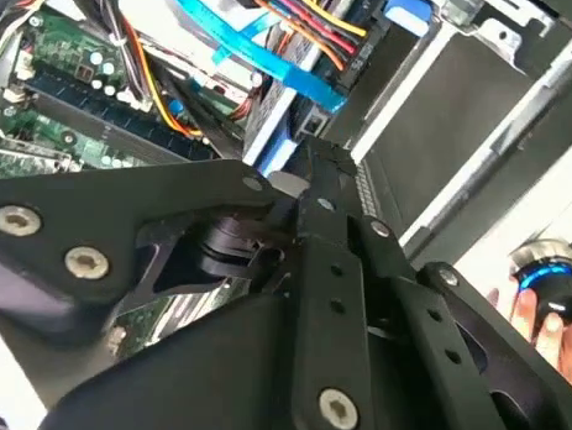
A string stretched from the surface at (x=360, y=119) to the surface at (x=404, y=114) would measure 5.5in.
From the lens, the surface at (x=410, y=424) is about 3.0in away.
Comparing the surface at (x=360, y=119) and the surface at (x=351, y=197), the more distant object is the surface at (x=360, y=119).
Ranking the surface at (x=404, y=114) and the surface at (x=109, y=193) by depth, the farther comes out as the surface at (x=404, y=114).
The z-distance from the camera to the surface at (x=166, y=157) is 13.8in.
